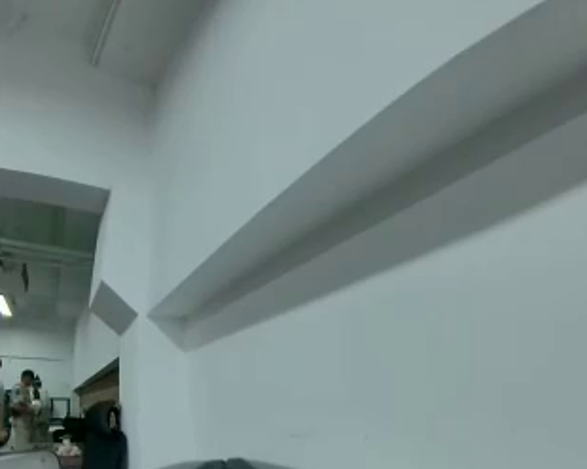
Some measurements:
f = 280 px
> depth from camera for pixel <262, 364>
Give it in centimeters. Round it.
65
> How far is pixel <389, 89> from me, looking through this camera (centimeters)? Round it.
40
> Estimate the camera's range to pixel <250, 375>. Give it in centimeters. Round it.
66
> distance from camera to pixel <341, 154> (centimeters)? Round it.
48
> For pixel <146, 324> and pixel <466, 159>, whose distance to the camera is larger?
pixel <146, 324>
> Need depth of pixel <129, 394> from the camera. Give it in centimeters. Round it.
86
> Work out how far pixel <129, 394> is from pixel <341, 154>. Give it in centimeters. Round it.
109
